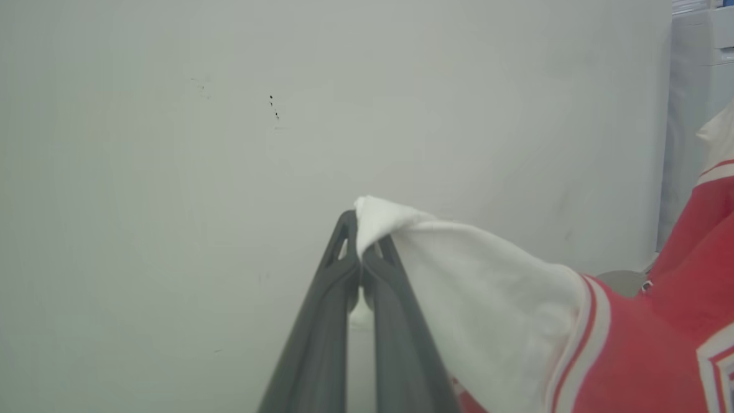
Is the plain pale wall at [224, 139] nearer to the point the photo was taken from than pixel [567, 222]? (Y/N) Y.
